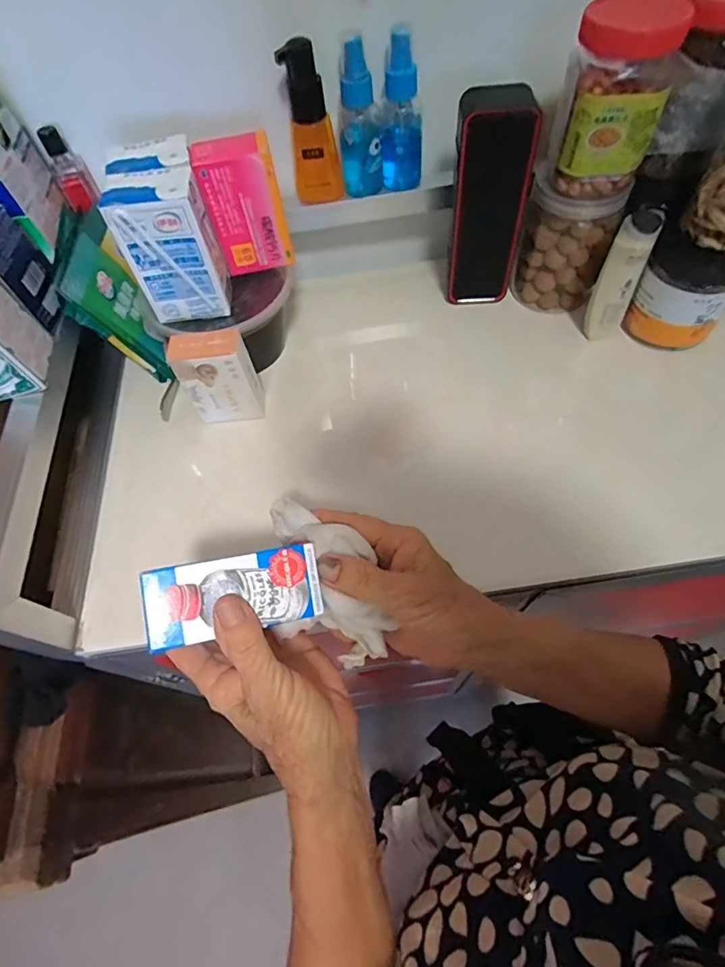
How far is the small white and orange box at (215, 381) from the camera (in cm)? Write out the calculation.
Endpoints: (169, 338), (263, 416)
Actual span ≈ 10.9 cm
Apparent span = sqrt((263 - 169)^2 + (416 - 338)^2) = 122 px
Focal length ≈ 480 px
Depth = focal length * actual span / apparent span = 480 * 10.9 / 122 = 42.9 cm
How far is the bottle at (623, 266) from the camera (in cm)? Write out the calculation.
Endpoints: (649, 207), (592, 341)
Actual span ≈ 13.0 cm
Apparent span = sqrt((649 - 592)^2 + (341 - 207)^2) = 146 px
Depth = focal length * actual span / apparent span = 480 * 13.0 / 146 = 42.7 cm
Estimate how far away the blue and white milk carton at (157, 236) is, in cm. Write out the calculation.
Endpoints: (140, 174), (195, 320)
Actual span ≈ 12.6 cm
Apparent span = sqrt((195 - 140)^2 + (320 - 174)^2) = 156 px
Depth = focal length * actual span / apparent span = 480 * 12.6 / 156 = 38.8 cm
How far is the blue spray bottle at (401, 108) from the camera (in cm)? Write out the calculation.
Endpoints: (401, 26), (401, 191)
Actual span ≈ 14.8 cm
Apparent span = 191 - 26 = 165 px
Depth = focal length * actual span / apparent span = 480 * 14.8 / 165 = 43.1 cm
